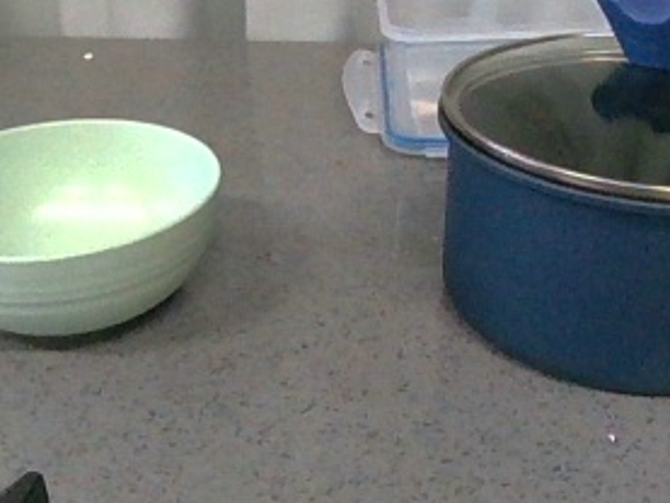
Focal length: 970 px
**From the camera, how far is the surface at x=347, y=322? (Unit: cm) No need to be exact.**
40 centimeters.

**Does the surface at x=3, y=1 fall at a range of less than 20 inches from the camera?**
No

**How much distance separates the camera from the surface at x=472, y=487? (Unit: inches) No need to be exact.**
12 inches, roughly.

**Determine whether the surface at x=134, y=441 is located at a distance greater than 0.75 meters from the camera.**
No

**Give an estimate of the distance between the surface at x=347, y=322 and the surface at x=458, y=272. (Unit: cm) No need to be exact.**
roughly 5 centimeters

